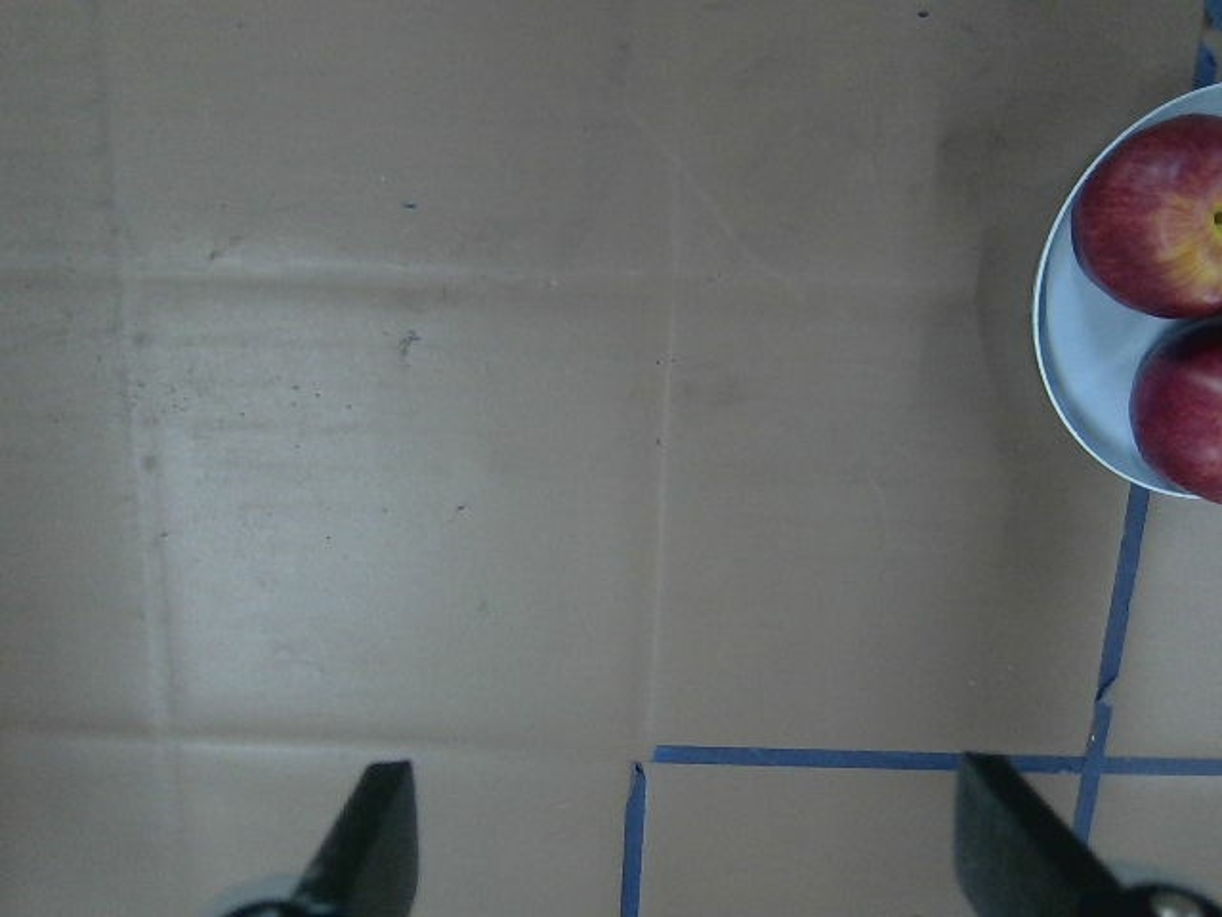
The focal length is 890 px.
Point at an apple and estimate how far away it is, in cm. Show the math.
Pixel: (1148, 209)
Endpoints: (1146, 128), (1146, 312)
Size in the image = 312 - 128 = 184 px
Actual size ~ 7.1 cm
Depth = focal length * actual size / size in the image = 890 * 7.1 / 184 = 34.3 cm
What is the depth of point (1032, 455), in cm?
42.5
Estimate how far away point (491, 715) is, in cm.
45.2
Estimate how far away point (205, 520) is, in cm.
43.1
